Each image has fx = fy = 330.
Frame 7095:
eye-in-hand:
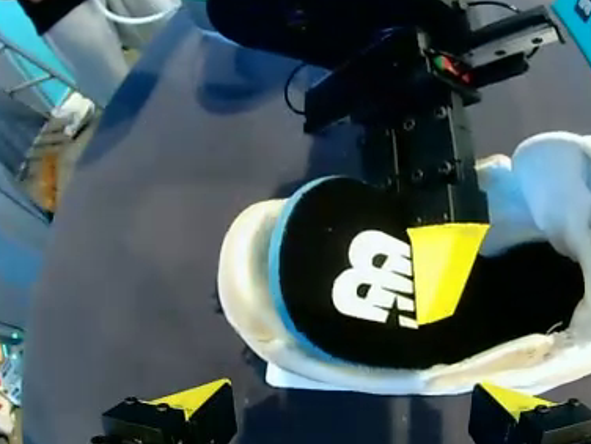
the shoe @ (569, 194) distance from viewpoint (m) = 0.09
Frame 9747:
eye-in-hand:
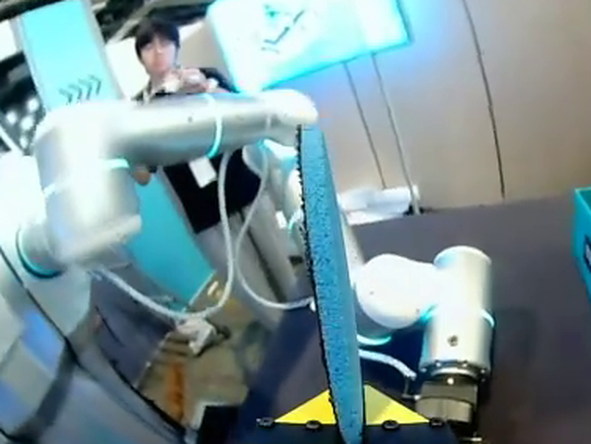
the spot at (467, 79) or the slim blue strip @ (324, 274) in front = slim blue strip @ (324, 274)
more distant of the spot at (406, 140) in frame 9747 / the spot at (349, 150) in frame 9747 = spot at (349, 150) in frame 9747
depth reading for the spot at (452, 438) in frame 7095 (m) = 0.16
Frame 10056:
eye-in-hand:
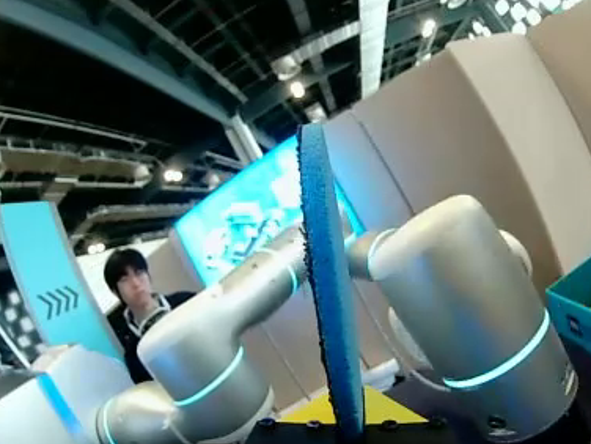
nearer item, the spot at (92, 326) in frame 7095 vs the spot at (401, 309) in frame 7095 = spot at (401, 309) in frame 7095
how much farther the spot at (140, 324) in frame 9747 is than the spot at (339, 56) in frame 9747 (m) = 0.70
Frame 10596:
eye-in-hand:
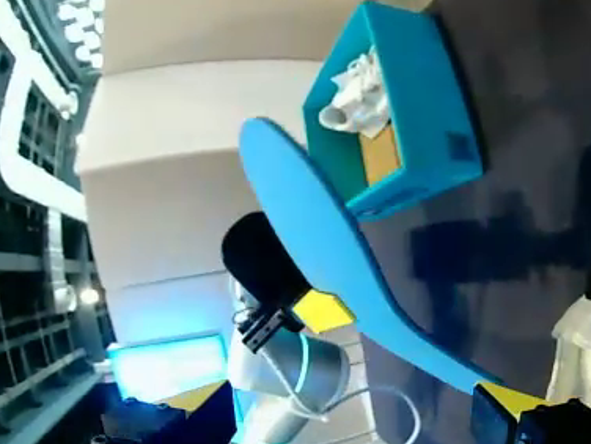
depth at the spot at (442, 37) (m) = 0.46
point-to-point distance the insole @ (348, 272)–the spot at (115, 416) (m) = 0.13
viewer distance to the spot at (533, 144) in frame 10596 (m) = 0.32
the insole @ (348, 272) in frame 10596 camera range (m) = 0.17
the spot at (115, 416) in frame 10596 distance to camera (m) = 0.07
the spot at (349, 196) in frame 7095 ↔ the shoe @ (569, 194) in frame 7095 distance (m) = 0.08
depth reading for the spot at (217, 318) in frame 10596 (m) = 1.90
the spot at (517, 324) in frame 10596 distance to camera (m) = 0.36
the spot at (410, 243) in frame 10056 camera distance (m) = 0.20
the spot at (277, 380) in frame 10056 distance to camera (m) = 1.97
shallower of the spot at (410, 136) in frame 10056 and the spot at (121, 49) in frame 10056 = spot at (410, 136) in frame 10056
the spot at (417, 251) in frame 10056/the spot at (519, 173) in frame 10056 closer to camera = spot at (417, 251) in frame 10056
